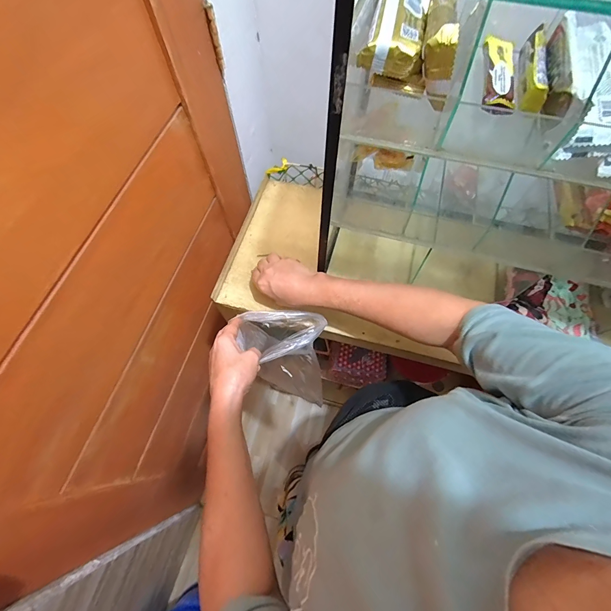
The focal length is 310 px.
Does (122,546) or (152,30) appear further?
(122,546)

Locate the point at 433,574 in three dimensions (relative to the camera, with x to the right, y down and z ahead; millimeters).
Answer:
(79, 166, 192)

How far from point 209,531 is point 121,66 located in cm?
55.9

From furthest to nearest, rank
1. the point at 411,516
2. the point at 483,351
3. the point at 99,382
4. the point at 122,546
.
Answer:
the point at 122,546 > the point at 99,382 > the point at 483,351 > the point at 411,516

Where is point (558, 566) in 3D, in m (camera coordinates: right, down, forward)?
(0.142, 0.147, 0.175)

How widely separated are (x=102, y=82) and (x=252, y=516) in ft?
1.762

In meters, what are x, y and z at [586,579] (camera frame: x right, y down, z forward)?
(0.148, 0.144, 0.164)

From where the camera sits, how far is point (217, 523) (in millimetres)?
312

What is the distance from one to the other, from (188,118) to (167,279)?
294 millimetres

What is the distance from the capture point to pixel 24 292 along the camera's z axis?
358 mm

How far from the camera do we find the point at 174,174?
21.88 inches

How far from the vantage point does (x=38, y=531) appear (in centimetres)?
45.4

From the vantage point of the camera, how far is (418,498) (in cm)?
23.8

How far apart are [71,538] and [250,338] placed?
460mm

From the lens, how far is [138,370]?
0.607 m

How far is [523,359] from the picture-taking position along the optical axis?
0.288m

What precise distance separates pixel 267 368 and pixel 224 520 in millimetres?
268

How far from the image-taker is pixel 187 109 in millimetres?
534

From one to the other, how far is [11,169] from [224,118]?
17.45 inches

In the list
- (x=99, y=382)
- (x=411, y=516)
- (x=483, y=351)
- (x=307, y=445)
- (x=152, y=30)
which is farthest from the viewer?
(x=307, y=445)

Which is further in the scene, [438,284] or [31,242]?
[438,284]

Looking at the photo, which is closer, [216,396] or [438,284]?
[216,396]

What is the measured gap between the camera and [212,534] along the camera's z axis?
31.0 centimetres
